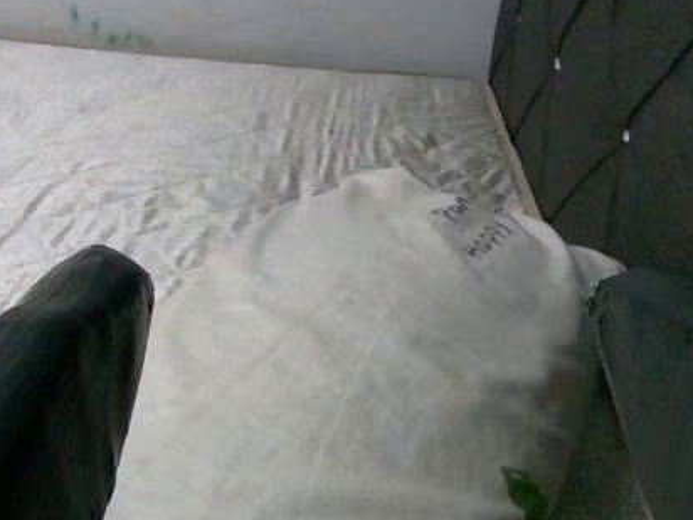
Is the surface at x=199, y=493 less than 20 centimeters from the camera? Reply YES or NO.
NO
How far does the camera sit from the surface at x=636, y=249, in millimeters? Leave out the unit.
606
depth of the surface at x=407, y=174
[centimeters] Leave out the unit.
65.6
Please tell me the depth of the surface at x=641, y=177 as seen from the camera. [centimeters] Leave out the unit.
60.7
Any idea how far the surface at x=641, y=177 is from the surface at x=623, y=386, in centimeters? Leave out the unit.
56.1
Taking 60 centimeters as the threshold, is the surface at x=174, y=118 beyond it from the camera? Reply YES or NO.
YES
